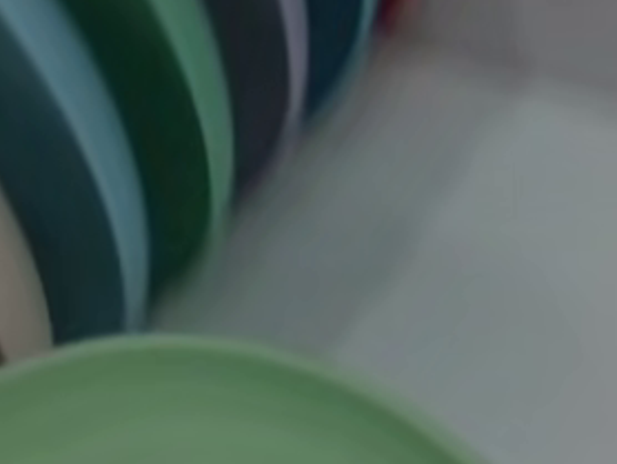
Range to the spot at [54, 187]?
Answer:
Around 12.1 inches
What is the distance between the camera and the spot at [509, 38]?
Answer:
Around 17.2 inches
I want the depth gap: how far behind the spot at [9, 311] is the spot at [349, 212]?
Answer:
Around 5.7 inches
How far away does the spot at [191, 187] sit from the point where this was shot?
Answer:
Around 13.3 inches
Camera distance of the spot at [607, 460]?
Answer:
Around 14.3 inches
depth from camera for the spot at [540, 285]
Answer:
Around 16.0 inches
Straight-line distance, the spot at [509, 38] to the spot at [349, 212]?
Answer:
Around 3.0 inches
